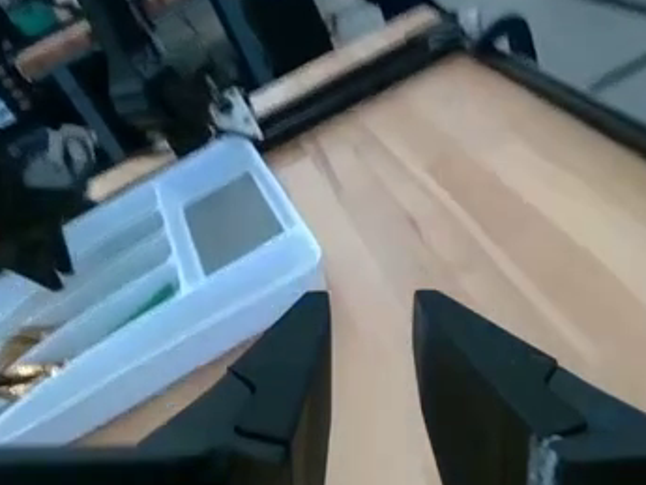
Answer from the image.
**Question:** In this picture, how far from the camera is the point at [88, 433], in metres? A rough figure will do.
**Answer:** 0.54 metres

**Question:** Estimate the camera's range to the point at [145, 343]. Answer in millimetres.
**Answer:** 545 millimetres

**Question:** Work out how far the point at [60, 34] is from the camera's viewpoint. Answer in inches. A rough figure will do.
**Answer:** 77 inches

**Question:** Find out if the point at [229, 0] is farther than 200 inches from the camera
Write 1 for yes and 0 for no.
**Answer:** 0

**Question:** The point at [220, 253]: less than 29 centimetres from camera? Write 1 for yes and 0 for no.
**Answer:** 0

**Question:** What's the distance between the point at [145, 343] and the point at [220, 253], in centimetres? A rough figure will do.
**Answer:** 14 centimetres

